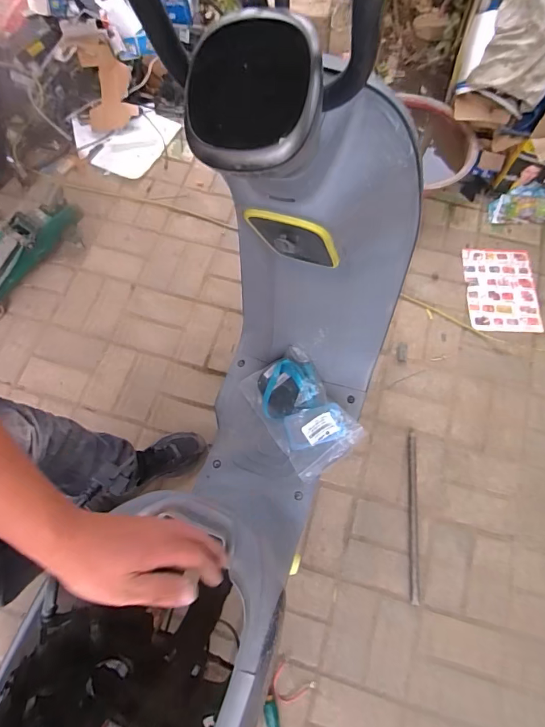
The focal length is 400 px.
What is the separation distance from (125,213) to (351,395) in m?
0.962

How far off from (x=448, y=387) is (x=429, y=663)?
2.145 feet

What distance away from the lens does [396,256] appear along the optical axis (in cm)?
63.4

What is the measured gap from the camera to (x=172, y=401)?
1.107 metres

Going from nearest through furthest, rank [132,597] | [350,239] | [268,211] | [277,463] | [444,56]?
[132,597]
[268,211]
[350,239]
[277,463]
[444,56]

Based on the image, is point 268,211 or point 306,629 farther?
point 306,629

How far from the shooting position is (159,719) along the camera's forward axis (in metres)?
0.534

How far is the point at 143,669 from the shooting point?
63.1 cm

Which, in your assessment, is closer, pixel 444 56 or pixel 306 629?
pixel 306 629

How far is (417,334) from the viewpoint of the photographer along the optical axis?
1162 mm

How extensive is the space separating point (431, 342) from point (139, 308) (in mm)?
860

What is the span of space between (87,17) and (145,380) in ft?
4.074

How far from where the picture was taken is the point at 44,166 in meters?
1.347

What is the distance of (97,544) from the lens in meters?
0.312

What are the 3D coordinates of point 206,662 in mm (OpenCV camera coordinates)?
(-117, 528, 708)

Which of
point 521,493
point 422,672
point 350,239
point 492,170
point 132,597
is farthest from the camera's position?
point 492,170

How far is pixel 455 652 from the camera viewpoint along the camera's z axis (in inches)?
35.38

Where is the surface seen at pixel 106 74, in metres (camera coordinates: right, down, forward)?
(-0.550, -0.956, 1.326)

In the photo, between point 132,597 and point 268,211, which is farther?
point 268,211

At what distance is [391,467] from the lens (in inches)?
41.04

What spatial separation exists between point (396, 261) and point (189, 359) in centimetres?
67.6

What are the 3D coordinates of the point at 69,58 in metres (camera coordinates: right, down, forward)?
(-0.687, -1.032, 1.360)

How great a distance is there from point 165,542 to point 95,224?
120.9 cm
